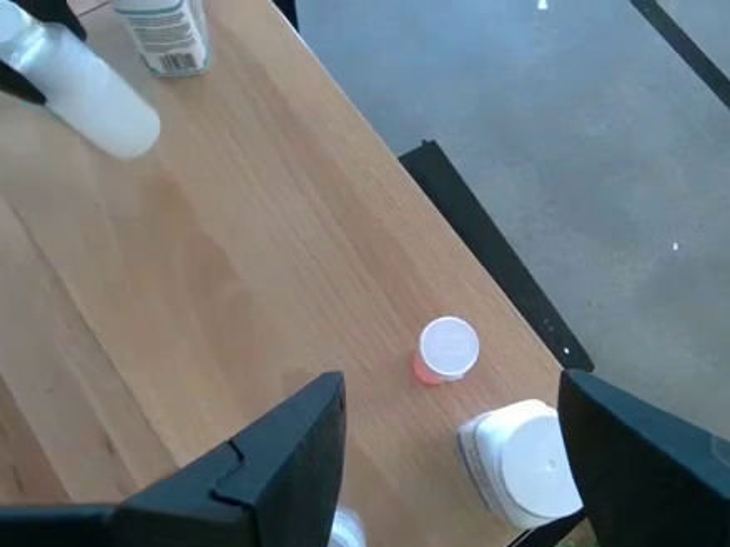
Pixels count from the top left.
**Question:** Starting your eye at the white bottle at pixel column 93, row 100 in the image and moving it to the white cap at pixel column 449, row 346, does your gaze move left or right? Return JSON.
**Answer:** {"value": "right"}

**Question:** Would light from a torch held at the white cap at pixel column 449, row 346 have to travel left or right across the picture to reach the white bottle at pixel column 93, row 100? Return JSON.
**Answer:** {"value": "left"}

